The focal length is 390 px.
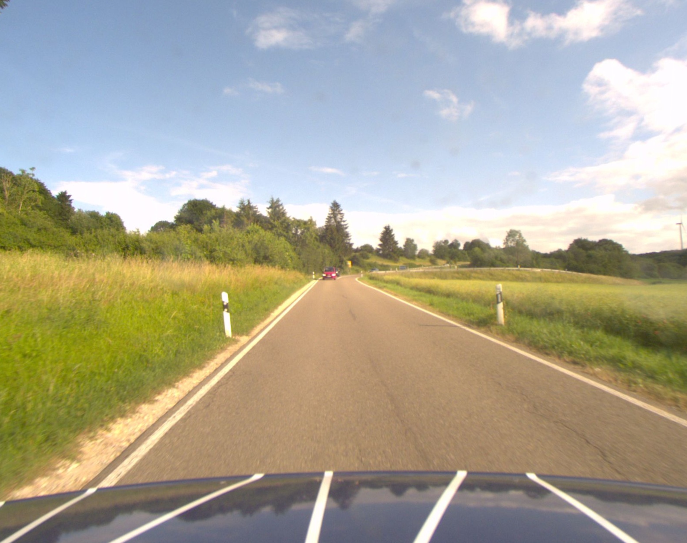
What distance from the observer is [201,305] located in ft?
39.1

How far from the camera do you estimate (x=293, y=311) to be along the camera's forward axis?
15523mm

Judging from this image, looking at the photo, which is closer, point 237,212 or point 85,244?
point 85,244

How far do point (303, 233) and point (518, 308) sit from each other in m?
46.8

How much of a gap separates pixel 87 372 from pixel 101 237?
60.2 feet

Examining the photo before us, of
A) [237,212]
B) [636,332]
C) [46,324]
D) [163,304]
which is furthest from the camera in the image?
[237,212]

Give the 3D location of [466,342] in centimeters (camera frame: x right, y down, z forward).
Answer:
(262, 154, 861)

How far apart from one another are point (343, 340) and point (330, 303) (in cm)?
957

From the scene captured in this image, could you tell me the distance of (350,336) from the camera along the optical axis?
9.66m

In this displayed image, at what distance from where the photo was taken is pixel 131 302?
9439 millimetres

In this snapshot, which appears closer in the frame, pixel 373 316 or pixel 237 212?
pixel 373 316

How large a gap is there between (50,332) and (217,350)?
2906 mm

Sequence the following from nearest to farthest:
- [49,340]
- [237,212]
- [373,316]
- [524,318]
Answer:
[49,340] < [524,318] < [373,316] < [237,212]

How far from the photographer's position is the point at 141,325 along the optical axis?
821cm

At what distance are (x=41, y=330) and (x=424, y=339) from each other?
7331 mm

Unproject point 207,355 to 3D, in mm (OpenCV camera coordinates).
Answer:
(-2613, 1600, 7380)

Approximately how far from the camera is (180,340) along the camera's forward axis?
8.59 metres

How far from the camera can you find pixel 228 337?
907 cm

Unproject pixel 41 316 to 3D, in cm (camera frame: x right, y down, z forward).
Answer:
(-543, 80, 686)

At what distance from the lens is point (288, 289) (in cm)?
2739

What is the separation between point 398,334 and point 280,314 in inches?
255

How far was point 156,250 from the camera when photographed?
2124 cm
